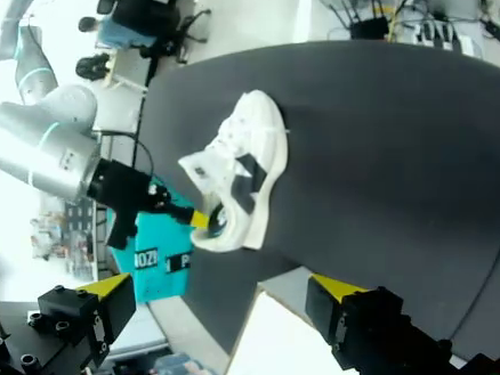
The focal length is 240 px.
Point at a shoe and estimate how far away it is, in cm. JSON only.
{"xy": [235, 172], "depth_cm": 37.8}
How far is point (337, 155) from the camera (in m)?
0.316
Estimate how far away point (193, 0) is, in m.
2.281
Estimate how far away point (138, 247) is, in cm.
54.2
